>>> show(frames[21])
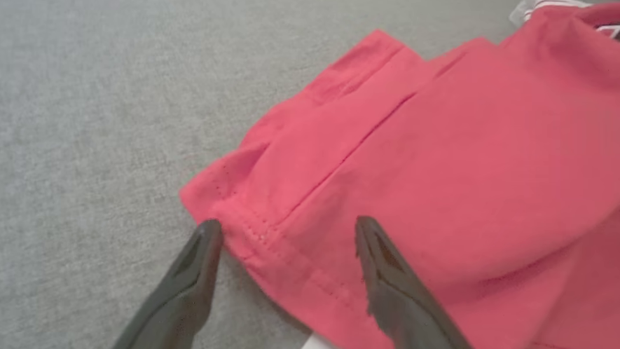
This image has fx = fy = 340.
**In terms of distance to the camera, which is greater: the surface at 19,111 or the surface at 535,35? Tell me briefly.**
The surface at 535,35 is more distant.

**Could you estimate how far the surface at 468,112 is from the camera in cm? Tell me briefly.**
Depth: 13.1 cm.

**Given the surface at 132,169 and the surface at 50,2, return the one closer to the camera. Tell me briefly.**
The nearer one is the surface at 132,169.

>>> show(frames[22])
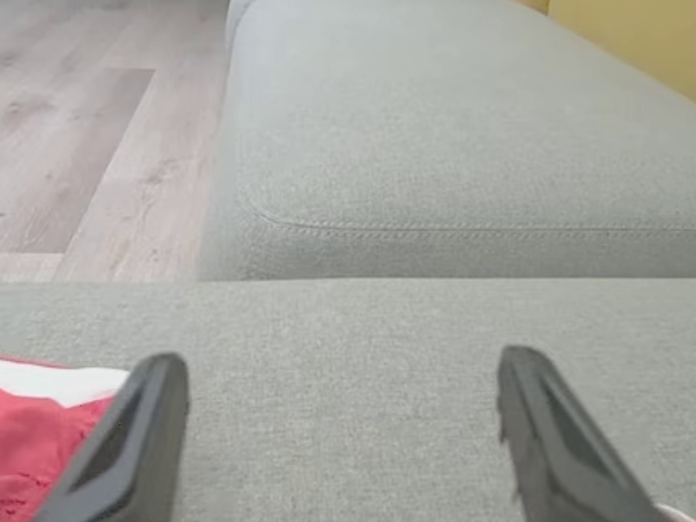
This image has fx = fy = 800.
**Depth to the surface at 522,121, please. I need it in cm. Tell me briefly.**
I'd estimate 75.4 cm.

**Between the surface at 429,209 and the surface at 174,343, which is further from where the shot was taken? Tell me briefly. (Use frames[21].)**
My answer is the surface at 429,209.

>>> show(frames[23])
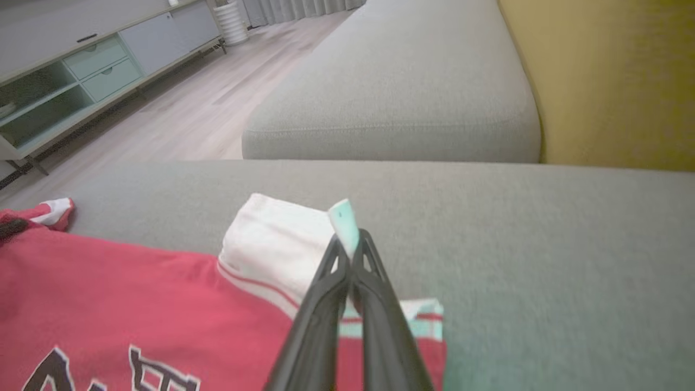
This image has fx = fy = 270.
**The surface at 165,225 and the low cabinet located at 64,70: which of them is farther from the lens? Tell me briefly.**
The low cabinet located at 64,70 is farther.

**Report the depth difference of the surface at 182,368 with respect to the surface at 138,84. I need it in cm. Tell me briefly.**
About -178.5 cm.

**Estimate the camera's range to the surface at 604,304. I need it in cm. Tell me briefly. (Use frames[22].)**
43.0 cm or so.

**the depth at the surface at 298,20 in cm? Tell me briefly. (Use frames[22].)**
Somewhere near 118.9 cm.

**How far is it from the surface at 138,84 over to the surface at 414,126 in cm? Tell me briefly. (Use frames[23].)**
roughly 243.2 cm

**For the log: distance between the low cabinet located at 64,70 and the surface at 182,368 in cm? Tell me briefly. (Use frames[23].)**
It comes to 239.3 cm.

